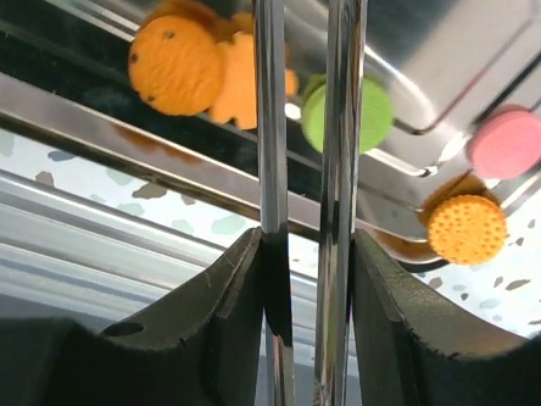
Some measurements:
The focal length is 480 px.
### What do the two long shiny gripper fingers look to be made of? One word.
Metal

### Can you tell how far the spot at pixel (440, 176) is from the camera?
around 27.8 cm

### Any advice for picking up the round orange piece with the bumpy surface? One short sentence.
Grip it gently by its edges so it doesn't get crushed or slip.

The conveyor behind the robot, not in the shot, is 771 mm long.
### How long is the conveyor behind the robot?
The conveyor is 771 mm long.

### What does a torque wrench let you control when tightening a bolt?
The tightening torque

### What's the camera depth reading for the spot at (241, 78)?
around 20.8 cm

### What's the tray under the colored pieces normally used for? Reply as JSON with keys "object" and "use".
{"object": "tray", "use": "holding or carrying items"}

